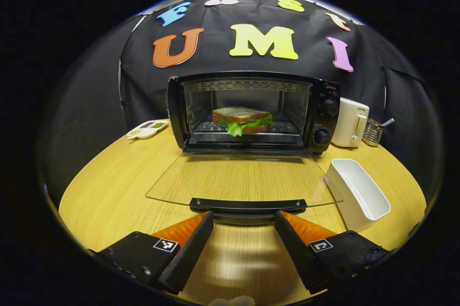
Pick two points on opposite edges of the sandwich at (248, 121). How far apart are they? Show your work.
Real size ≈ 14.3 cm
Edges: (212, 121), (272, 121)
Apparent size = 272 - 212 = 60 px
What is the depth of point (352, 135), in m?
0.301
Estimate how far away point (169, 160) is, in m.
0.287
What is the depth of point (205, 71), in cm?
50.5
